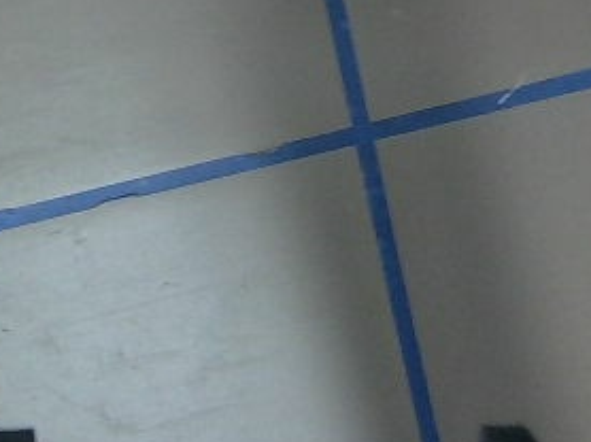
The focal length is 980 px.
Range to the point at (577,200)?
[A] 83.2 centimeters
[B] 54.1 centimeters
[B]
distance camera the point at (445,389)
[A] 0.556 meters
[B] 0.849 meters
[A]
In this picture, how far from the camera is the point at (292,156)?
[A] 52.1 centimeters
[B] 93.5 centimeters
[A]
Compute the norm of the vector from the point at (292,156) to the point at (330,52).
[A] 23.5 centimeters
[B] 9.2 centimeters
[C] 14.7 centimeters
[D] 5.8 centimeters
[D]
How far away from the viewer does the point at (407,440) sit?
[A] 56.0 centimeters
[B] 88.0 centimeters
[A]
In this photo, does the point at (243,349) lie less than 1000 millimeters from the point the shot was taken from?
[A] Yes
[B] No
[A]
